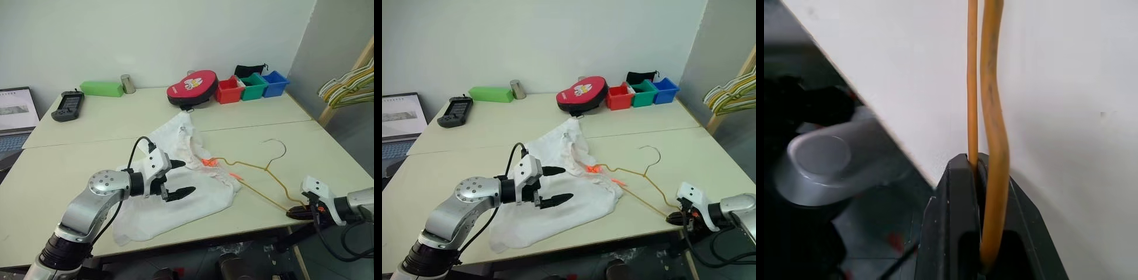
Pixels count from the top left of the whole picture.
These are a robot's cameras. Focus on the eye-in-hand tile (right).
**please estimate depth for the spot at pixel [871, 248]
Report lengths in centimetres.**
About 86.1 centimetres.

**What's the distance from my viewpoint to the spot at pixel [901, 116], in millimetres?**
About 123 millimetres.

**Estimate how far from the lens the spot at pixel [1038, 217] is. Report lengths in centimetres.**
About 6.5 centimetres.

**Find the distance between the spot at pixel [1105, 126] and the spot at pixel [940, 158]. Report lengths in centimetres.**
About 7.1 centimetres.

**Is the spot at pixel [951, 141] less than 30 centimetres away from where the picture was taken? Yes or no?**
Yes.

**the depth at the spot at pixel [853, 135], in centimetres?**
About 33.4 centimetres.

